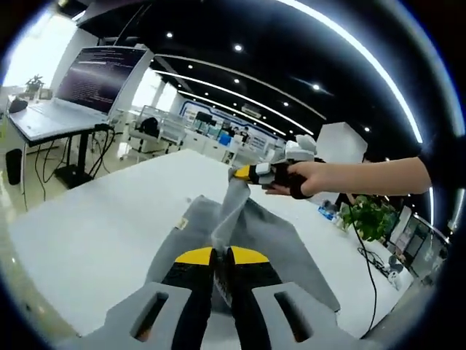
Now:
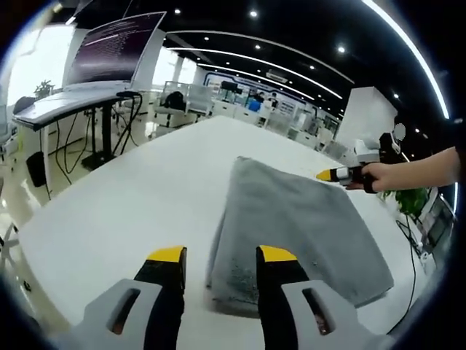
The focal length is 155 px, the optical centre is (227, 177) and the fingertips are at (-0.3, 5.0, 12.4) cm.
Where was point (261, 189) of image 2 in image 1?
[209, 226]
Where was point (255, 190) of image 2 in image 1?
[202, 226]
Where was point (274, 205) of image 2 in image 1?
[217, 239]
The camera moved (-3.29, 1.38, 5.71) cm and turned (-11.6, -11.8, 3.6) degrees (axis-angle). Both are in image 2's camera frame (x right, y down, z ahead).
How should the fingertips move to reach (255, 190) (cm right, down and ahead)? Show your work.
Same point in image 1: (202, 226)
Lens distortion: too large to triangulate
Depth ≈ 28.4 cm
Right of the camera = (x - centre x) × depth / focal length = (255 - 227) × 28.4 / 155 = 5.1 cm
Down from the camera = (y - centre y) × depth / focal length = (190 - 177) × 28.4 / 155 = 2.4 cm
Offset = (right, down, depth) - fingertips = (5.1, 2.4, 28.4) - (-0.3, 5.0, 12.4) = (5.4, -2.6, 16.0) cm
Between the fingers? no
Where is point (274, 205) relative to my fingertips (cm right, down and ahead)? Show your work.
Same point in image 1: (217, 239)
Lens distortion: too large to triangulate
Depth ≈ 25.9 cm
Right of the camera ≈ 8.1 cm
Down from the camera ≈ 5.0 cm
Offset = (right, down, depth) - fingertips = (8.1, 5.0, 25.9) - (-0.3, 5.0, 12.4) = (8.4, 0.0, 13.5) cm
Between the fingers? no
